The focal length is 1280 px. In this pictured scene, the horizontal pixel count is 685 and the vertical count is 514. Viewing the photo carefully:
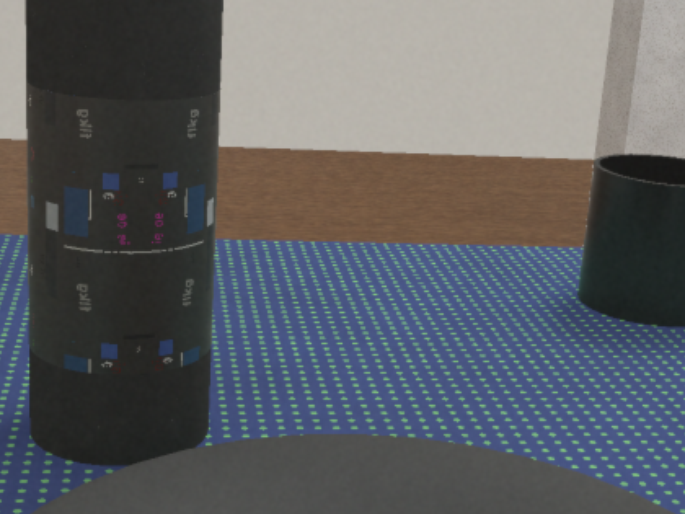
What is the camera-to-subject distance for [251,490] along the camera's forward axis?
0.48 meters

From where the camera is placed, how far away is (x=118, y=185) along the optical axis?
487 mm

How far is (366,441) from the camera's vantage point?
20.19 inches

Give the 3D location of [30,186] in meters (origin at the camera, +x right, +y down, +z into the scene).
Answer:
(-0.123, -0.028, 0.508)

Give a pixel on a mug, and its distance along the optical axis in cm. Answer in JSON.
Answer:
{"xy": [664, 239], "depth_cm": 71.8}

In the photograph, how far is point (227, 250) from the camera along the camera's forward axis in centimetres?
82.3

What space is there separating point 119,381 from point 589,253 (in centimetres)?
34.3

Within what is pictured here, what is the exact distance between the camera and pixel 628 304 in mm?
734

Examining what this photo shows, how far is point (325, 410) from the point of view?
587mm

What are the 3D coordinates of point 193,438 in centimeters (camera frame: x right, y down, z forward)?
(-6.3, 7.6, 53.9)

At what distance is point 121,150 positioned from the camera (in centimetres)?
48.3

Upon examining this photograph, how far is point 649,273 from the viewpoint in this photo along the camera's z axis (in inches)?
28.54
